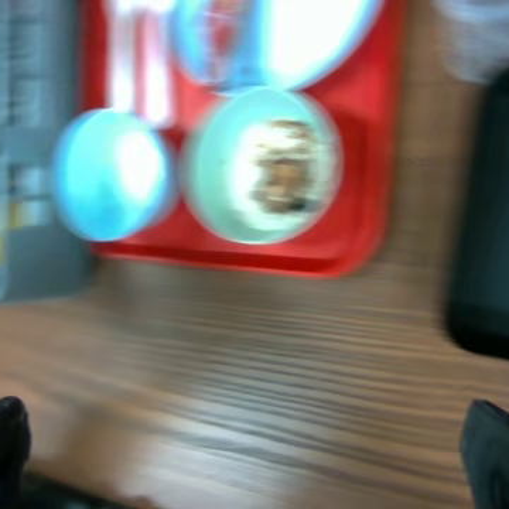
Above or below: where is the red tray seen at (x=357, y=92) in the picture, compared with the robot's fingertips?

The red tray seen at (x=357, y=92) appears above the robot's fingertips in the picture.

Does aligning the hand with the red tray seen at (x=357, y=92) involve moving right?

yes

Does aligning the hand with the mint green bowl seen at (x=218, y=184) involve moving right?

no

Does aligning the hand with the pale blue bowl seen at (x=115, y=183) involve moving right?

no

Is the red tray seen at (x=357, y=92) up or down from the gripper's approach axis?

In the gripper's frame, pointing straight at the red tray seen at (x=357, y=92) requires the gripper to move up.

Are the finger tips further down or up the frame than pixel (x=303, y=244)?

In the frame, the finger tips appear further down.

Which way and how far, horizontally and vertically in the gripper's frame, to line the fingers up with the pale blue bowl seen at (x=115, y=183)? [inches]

Move the gripper 5.3 in left and 2.3 in down.

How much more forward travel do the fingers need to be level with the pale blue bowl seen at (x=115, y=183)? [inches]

15.0 in along the approach axis.

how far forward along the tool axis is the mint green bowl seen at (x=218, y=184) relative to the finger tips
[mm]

Approx. 311 mm.

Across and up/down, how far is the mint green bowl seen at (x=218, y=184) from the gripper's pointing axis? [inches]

It's 1.0 in left and 1.5 in down.

